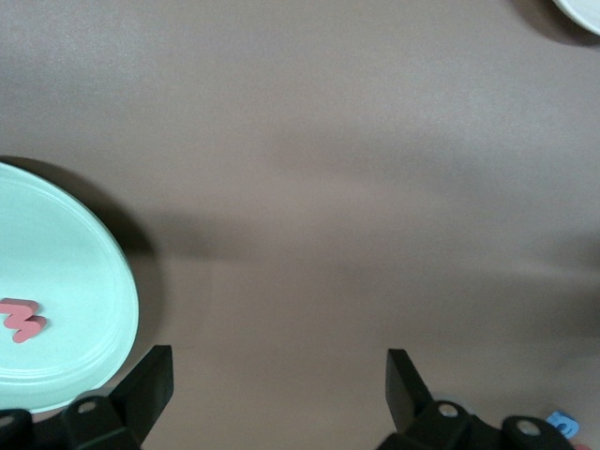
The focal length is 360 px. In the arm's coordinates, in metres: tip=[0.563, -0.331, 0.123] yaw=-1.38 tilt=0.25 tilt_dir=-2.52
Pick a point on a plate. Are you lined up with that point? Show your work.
Plate: at (63, 262)
Going straight down, the gripper lands at: (272, 257)
Gap right in the image ≈ -0.154 m
Gap up in the image ≈ 0.006 m
Image right, in the arm's axes = (cos(yaw), sin(yaw)) = (cos(-1.38), sin(-1.38)) = (0.190, -0.982)
Image up, in the arm's axes = (-sin(yaw), cos(yaw)) = (0.982, 0.190)
Move = gap right · image right + gap up · image up = -0.154 · (0.190, -0.982) + 0.006 · (0.982, 0.190) = (-0.023, 0.152) m
Target = tip + move = (0.563, -0.331) + (-0.023, 0.152) = (0.540, -0.179) m
Distance to move = √((-0.023)² + 0.152²) = 0.154 m
Lined up (within 0.02 m)? 0.154 ≥ 0.02, so no
